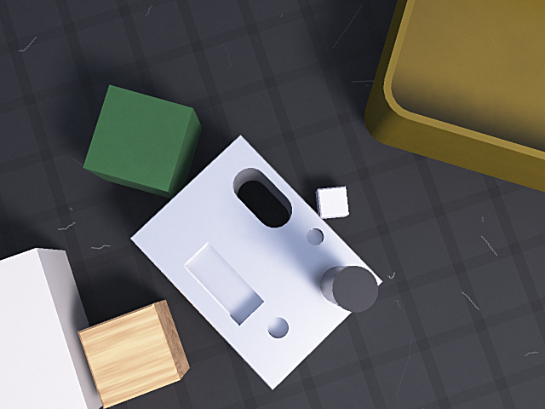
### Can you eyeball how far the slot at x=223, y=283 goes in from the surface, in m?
0.011 m

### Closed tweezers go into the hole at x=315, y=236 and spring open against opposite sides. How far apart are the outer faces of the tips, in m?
0.010 m

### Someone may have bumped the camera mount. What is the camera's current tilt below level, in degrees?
84°

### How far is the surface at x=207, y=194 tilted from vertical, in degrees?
90°

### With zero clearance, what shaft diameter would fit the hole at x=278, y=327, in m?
0.012 m

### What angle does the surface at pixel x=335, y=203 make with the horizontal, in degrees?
0°

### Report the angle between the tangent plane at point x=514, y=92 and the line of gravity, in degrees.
90°

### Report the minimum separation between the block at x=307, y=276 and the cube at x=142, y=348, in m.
0.017 m

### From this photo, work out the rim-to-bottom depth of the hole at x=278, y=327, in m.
0.010 m

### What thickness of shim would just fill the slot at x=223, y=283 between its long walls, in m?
0.020 m

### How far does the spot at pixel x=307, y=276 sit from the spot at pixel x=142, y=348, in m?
0.104 m

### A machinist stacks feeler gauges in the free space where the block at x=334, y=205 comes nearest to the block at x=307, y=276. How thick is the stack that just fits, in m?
0.004 m

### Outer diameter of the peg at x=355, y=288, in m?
0.022 m

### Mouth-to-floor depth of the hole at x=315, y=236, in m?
0.010 m

